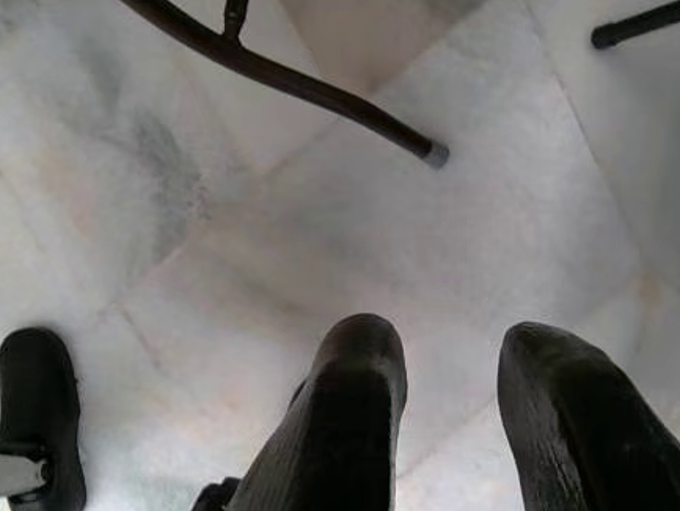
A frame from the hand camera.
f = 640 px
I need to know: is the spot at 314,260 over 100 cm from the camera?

nope

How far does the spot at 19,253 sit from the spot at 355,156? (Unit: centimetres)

35.6

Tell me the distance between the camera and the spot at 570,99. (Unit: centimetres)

66.8

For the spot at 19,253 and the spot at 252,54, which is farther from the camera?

spot at 19,253

